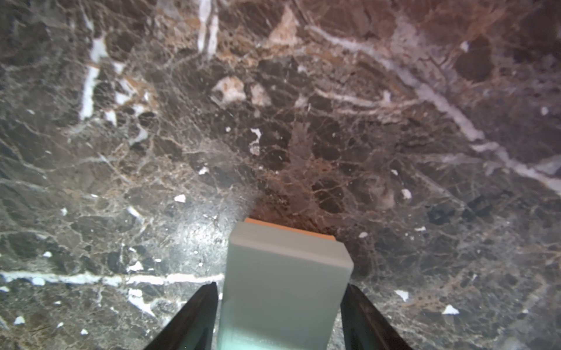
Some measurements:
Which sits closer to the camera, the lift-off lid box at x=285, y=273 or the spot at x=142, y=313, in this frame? The lift-off lid box at x=285, y=273
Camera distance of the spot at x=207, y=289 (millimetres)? 85mm
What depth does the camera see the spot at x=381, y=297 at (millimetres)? 112mm
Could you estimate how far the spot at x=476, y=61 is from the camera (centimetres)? 8.7cm
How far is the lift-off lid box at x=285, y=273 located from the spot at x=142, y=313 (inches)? 4.2in
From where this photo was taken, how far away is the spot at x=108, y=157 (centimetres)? 10.6cm
